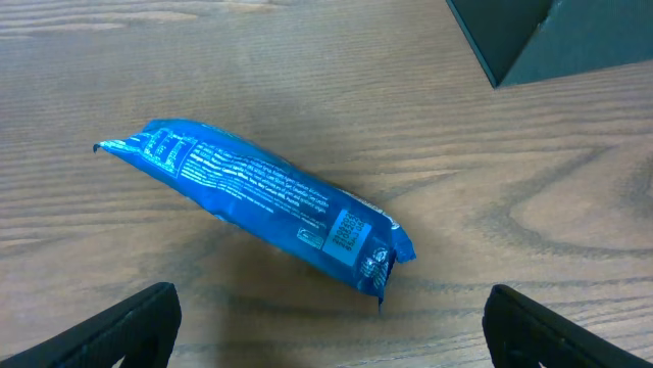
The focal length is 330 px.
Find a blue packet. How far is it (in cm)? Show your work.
Location: (241, 182)
Edge pixels: (141, 131), (393, 262)
Apparent size = √((393 − 141)² + (262 − 131)²) = 284 px
Physical size ≈ 15.5 cm
Distance = focal length × physical size / apparent size = 330 × 15.5 / 284 = 18.0 cm
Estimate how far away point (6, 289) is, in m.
0.189
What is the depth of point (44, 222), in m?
0.206
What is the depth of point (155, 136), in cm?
18.5
